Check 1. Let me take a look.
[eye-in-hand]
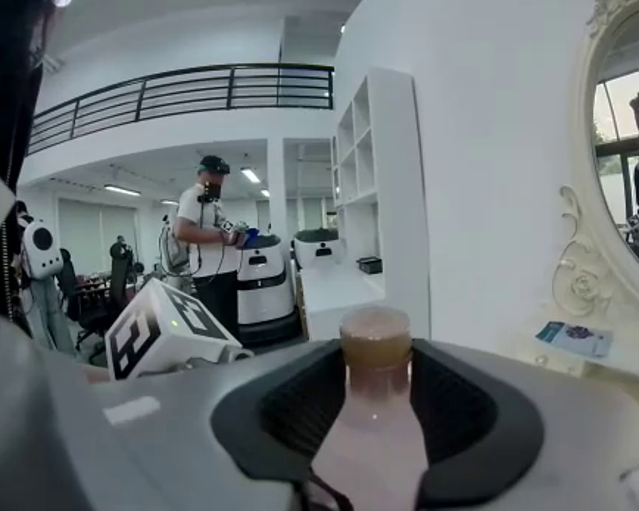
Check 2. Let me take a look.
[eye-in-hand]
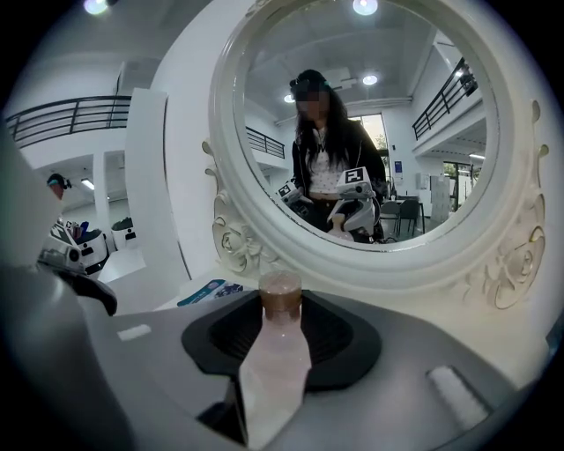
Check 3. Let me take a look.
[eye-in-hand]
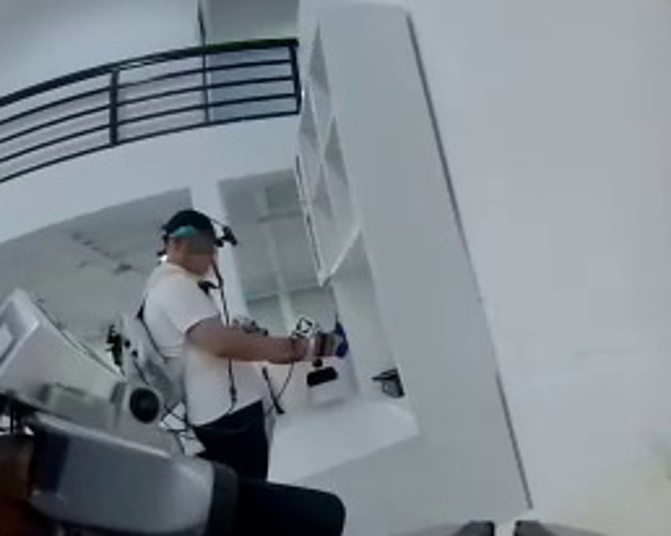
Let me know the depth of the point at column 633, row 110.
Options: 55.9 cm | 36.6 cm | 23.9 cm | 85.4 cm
36.6 cm

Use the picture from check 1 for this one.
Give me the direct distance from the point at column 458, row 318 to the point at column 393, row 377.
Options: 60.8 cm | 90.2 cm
90.2 cm

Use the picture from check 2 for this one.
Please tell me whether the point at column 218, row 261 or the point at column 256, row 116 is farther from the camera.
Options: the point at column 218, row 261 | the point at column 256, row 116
the point at column 256, row 116

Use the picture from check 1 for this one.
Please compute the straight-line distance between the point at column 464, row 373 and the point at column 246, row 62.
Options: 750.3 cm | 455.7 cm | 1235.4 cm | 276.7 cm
455.7 cm

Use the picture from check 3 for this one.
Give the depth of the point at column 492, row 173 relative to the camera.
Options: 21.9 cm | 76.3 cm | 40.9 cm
76.3 cm

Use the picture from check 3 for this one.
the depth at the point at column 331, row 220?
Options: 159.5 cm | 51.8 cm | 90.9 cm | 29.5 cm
159.5 cm

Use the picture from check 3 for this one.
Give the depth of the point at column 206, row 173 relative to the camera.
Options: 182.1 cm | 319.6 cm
319.6 cm

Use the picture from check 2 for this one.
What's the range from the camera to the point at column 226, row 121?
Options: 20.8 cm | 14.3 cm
20.8 cm

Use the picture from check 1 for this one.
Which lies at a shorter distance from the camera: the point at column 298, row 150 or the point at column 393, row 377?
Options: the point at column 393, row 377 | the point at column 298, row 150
the point at column 393, row 377

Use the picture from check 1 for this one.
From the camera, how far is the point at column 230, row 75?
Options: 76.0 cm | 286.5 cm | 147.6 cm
286.5 cm

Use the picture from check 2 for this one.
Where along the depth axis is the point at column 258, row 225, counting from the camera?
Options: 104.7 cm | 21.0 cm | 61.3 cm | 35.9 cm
21.0 cm

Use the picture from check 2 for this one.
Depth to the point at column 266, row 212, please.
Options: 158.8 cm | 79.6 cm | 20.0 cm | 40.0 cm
20.0 cm

